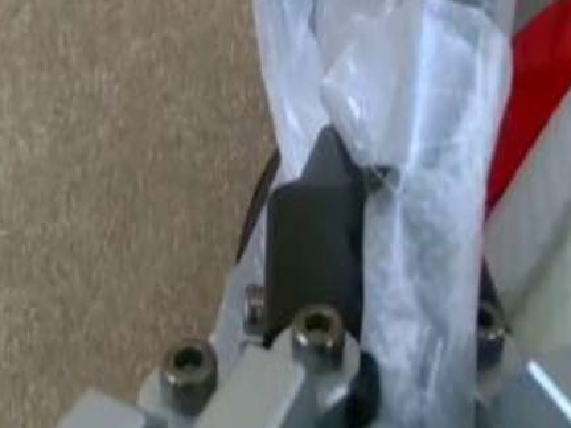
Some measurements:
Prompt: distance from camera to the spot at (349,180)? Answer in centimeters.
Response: 12.0

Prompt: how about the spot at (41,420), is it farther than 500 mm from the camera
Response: no

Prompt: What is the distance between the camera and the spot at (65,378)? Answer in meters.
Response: 0.382

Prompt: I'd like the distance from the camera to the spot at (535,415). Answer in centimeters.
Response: 8.9

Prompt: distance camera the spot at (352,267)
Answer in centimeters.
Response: 11.5

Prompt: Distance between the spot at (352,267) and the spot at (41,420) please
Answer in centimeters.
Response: 31.4

